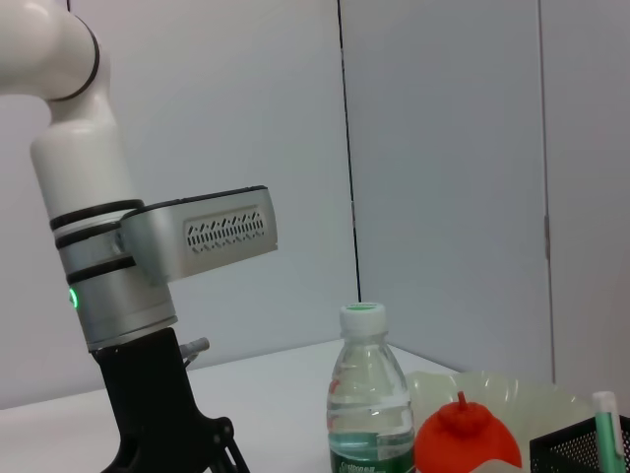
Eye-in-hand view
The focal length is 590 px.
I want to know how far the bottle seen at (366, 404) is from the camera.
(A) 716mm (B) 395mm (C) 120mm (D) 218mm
B
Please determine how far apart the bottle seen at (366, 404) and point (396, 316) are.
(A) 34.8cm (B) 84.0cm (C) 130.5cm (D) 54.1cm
D
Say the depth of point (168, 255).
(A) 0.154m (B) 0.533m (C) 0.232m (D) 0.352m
D
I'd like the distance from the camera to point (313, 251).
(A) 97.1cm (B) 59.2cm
A
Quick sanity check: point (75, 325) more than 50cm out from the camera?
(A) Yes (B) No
A
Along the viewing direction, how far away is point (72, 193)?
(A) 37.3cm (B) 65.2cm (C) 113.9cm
A
